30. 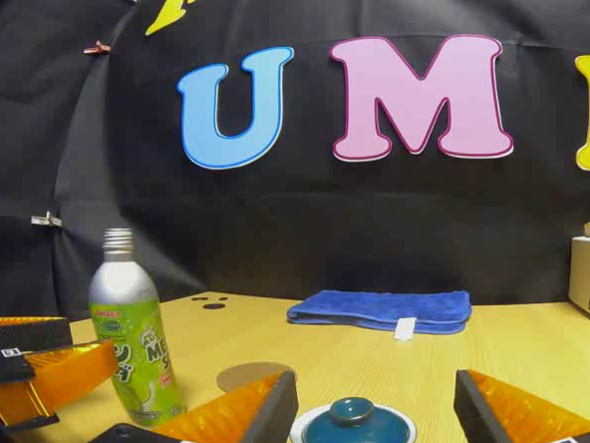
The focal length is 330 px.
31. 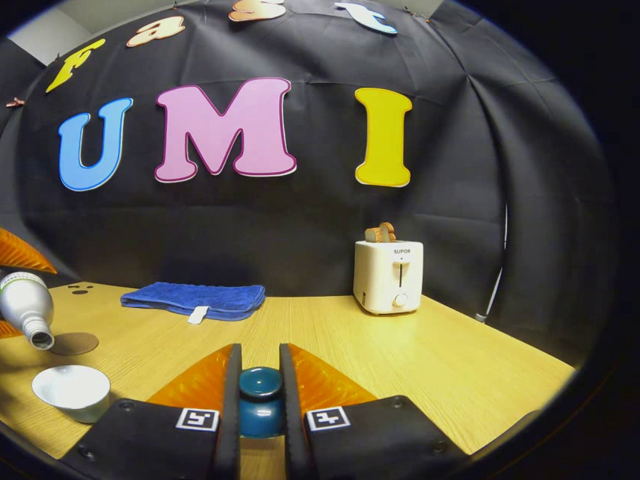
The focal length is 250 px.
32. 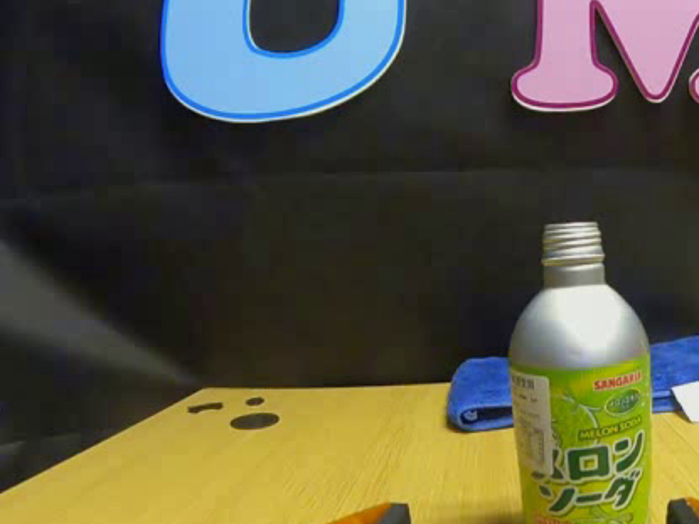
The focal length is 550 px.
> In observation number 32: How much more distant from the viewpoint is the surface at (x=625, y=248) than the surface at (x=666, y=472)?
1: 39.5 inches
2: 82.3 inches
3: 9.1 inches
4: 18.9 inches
3: 9.1 inches
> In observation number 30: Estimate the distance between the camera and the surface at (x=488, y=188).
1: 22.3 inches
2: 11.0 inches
1: 22.3 inches
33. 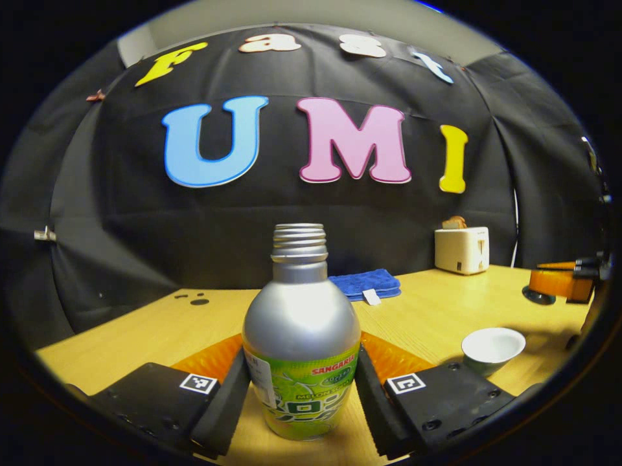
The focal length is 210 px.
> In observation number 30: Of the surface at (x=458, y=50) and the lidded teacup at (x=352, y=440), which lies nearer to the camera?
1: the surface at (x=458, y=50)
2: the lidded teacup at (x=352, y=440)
2: the lidded teacup at (x=352, y=440)
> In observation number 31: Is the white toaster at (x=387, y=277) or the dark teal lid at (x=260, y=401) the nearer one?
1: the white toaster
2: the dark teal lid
2: the dark teal lid
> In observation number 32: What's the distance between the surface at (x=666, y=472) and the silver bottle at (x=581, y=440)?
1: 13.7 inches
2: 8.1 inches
2: 8.1 inches
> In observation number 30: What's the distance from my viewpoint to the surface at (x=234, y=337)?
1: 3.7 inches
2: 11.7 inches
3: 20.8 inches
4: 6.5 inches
3: 20.8 inches
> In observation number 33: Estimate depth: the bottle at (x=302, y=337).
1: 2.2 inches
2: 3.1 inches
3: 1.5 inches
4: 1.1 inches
2: 3.1 inches
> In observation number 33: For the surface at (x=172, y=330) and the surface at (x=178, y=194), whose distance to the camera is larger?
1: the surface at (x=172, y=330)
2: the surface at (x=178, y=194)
2: the surface at (x=178, y=194)
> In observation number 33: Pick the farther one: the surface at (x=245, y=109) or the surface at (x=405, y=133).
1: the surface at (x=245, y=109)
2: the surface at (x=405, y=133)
2: the surface at (x=405, y=133)
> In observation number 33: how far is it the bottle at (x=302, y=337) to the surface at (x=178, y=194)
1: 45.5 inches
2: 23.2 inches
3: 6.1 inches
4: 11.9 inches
2: 23.2 inches
